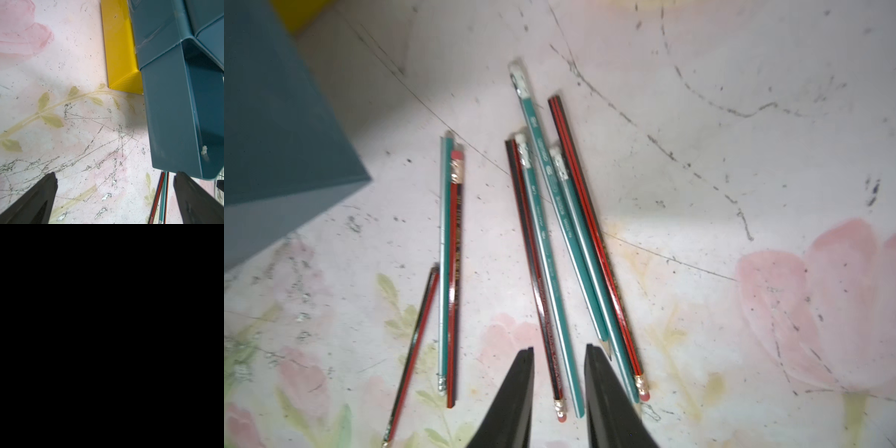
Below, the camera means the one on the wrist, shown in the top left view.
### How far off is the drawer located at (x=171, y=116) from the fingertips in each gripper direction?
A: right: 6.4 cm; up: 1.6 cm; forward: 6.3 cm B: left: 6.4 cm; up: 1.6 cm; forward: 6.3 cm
A

